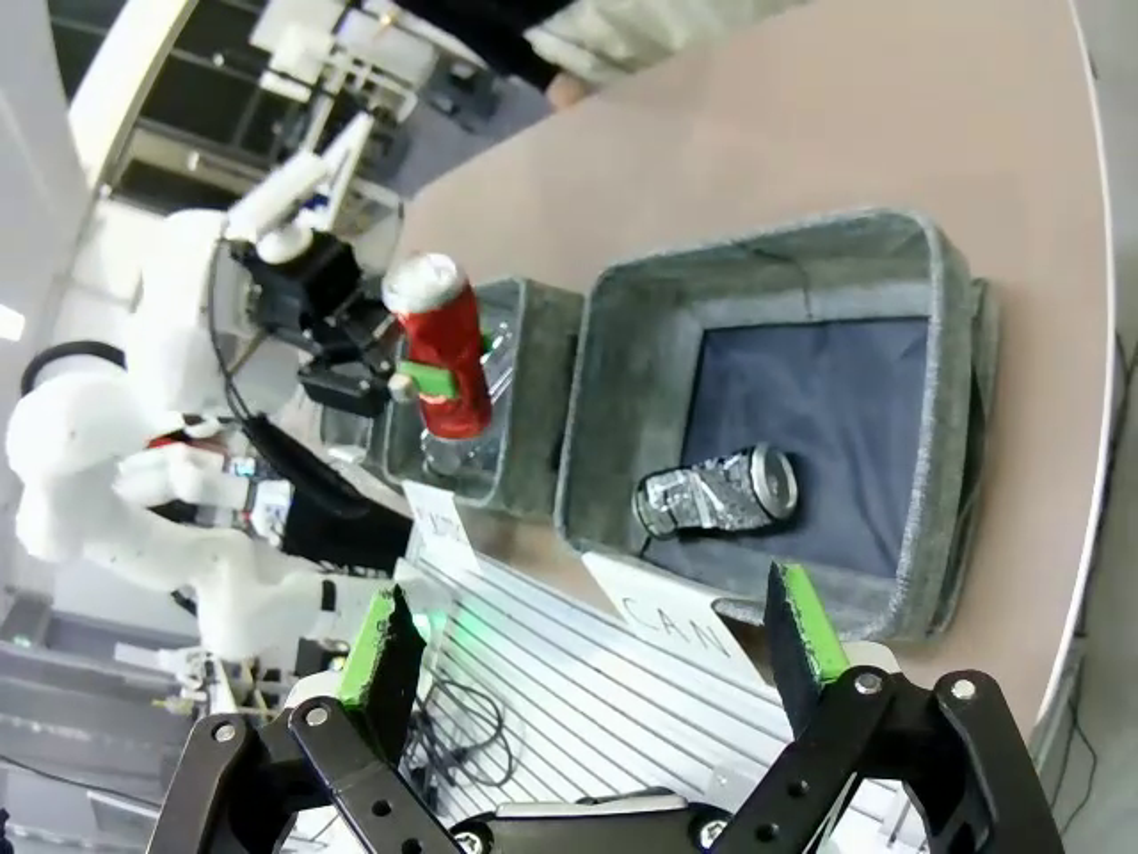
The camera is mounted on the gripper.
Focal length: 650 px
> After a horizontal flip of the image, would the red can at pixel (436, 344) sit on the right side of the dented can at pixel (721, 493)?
Yes
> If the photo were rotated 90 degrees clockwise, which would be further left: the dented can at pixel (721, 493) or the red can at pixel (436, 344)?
The dented can
